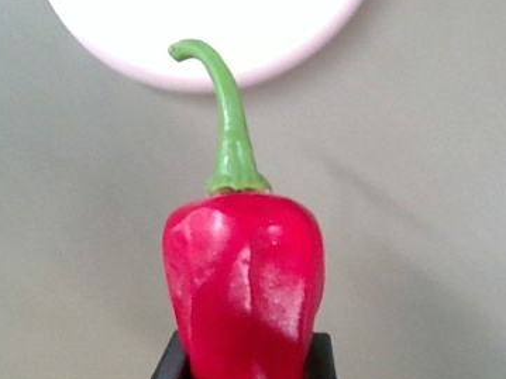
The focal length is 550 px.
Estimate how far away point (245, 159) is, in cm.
15.3
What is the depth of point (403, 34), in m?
0.291
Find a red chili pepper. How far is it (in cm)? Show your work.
Position in the image: (243, 320)
Endpoints: (167, 275), (324, 275)
Apparent size = 324 − 167 = 157 px
Actual size ≈ 3.8 cm
Depth = focal length × actual size ÷ apparent size = 550 × 3.8 ÷ 157 = 13.3 cm
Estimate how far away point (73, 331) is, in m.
0.326
